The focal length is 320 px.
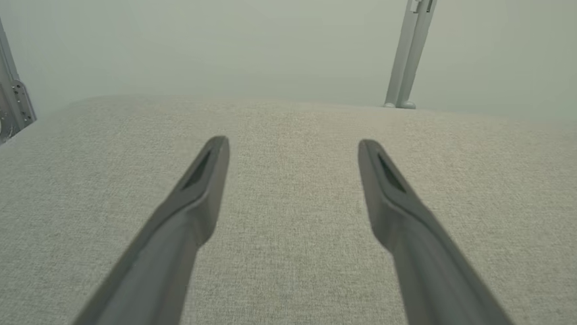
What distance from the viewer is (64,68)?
752 mm

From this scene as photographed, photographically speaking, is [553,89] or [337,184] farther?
[553,89]

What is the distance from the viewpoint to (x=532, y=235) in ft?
0.932

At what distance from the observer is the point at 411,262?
0.073 meters

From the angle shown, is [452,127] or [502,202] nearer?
[502,202]

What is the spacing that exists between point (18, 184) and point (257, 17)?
0.552 m

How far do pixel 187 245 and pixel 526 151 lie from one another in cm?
45.8

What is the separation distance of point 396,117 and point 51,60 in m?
0.806

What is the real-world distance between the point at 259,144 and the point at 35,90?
762 mm

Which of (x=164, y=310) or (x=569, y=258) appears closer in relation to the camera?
(x=164, y=310)

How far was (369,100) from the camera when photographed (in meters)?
0.806

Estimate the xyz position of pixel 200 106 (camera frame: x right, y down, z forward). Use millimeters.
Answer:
(-124, -80, 451)

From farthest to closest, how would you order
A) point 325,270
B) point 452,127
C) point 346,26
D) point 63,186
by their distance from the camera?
point 346,26
point 452,127
point 63,186
point 325,270

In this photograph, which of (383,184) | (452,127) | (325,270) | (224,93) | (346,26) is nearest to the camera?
(383,184)

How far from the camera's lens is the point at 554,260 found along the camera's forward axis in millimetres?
265

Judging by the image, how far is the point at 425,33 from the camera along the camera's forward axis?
721 millimetres

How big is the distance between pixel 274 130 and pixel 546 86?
31.21 inches

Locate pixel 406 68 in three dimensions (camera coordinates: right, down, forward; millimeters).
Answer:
(285, -227, 766)

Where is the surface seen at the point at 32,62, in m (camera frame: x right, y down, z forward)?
(-0.630, -0.243, 0.743)

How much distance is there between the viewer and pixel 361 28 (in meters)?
0.704

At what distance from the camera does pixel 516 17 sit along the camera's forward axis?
70.0 cm

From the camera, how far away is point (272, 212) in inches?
11.30

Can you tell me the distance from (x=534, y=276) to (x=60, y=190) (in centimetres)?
40.9
